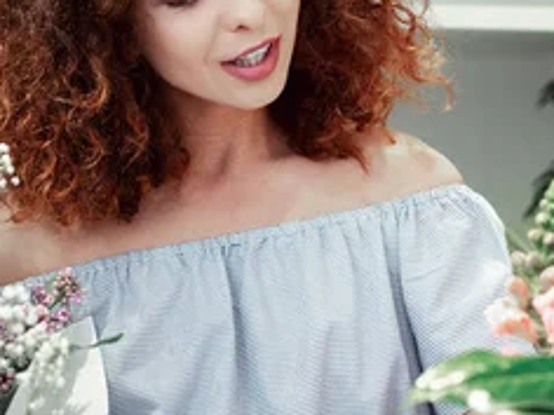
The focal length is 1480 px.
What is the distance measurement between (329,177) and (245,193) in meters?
0.07

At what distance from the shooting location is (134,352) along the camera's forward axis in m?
1.05

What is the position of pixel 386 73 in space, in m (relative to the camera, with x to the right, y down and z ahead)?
(0.09, -0.11, 1.18)

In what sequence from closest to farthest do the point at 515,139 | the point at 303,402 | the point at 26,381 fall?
the point at 26,381
the point at 303,402
the point at 515,139

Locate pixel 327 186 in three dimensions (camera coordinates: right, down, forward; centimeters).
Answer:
(4, -2, 111)

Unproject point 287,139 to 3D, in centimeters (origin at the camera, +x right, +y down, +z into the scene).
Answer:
(1, -5, 114)

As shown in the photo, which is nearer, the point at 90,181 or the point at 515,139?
the point at 90,181

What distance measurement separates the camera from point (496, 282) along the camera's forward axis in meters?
1.05

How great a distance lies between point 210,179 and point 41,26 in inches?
6.6

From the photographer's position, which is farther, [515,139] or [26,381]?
[515,139]

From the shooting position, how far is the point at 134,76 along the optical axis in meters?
1.11

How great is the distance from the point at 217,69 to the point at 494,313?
0.43 metres

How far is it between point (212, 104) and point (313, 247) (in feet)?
0.44

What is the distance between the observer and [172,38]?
3.32 feet

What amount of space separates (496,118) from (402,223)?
117 cm

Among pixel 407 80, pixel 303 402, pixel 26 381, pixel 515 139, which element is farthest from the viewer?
pixel 515 139

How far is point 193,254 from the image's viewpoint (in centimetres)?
108

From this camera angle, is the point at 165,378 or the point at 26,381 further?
the point at 165,378

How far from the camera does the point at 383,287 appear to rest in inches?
42.0

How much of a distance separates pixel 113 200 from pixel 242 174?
10 cm

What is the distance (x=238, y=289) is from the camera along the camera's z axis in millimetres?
1073

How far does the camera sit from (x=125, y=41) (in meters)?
1.08

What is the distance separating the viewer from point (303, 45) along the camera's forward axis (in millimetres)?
1129
